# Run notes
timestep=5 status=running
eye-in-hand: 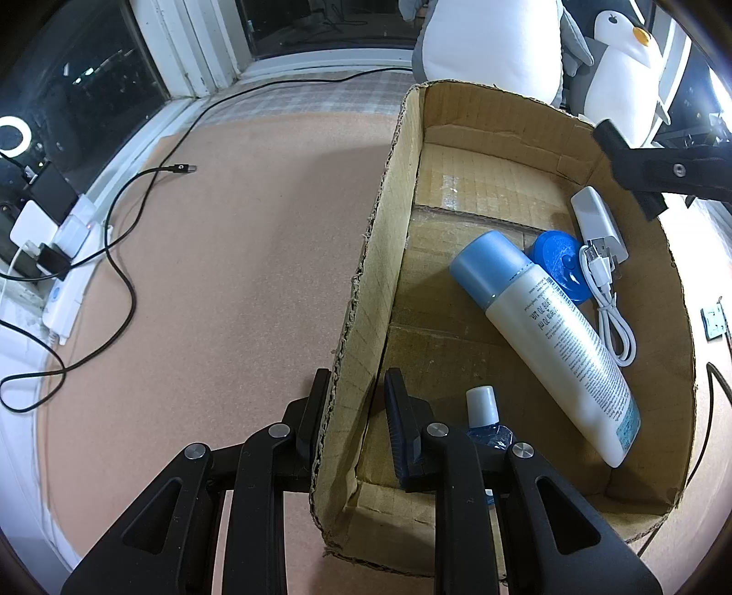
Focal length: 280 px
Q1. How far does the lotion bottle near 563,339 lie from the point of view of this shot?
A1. about 4.0 in

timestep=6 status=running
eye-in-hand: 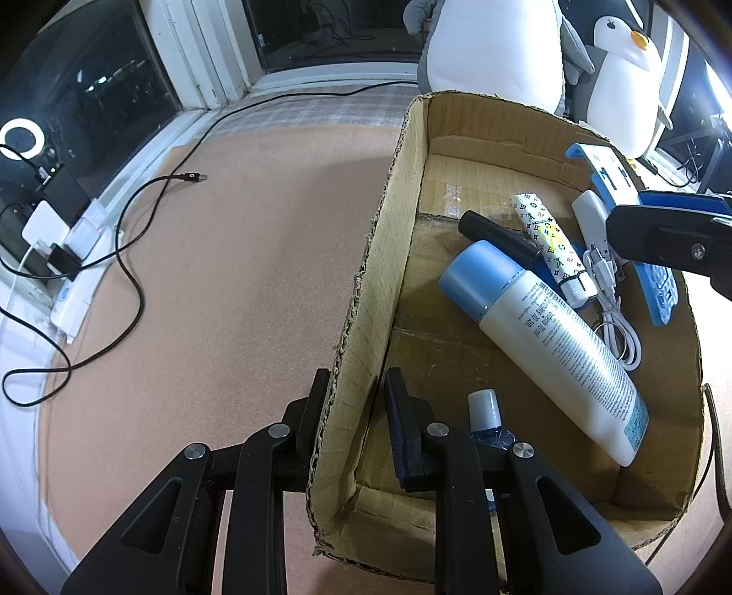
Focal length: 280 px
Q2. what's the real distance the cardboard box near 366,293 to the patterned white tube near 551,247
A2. about 4.5 in

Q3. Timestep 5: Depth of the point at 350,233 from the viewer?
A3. about 6.8 in

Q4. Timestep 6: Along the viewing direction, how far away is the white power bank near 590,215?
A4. about 5.2 in

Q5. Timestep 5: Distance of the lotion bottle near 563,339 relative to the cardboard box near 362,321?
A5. about 3.6 in

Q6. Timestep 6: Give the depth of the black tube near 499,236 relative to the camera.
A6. about 5.6 in

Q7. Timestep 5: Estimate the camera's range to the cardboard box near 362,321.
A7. about 3.6 in

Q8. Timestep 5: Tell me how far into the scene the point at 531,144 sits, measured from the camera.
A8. about 6.7 in

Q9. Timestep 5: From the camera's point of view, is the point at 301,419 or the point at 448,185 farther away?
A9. the point at 448,185

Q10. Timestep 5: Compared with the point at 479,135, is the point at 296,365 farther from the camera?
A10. no

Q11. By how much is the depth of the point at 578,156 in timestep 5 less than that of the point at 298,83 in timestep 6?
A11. 7.4 in

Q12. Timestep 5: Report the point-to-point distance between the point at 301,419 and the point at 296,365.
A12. about 2.4 in

